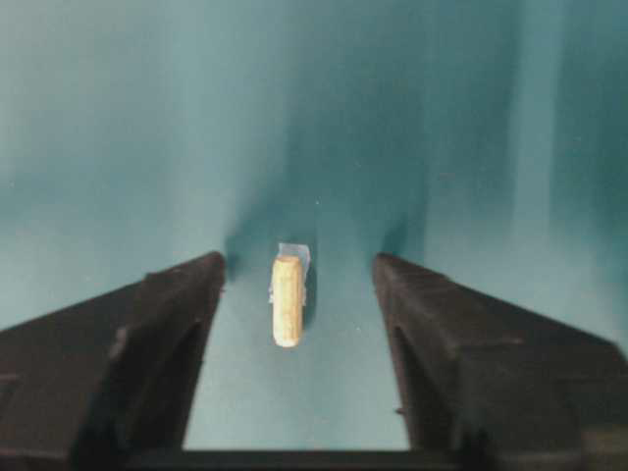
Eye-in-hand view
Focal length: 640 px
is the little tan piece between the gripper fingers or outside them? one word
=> Between
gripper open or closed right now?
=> Open
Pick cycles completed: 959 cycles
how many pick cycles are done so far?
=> 959 cycles
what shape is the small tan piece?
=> It's a short, narrow rod shape.
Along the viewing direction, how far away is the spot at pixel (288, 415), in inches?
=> The spot at pixel (288, 415) is at a depth of 7.6 inches.
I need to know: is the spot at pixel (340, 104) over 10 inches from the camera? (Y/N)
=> N.
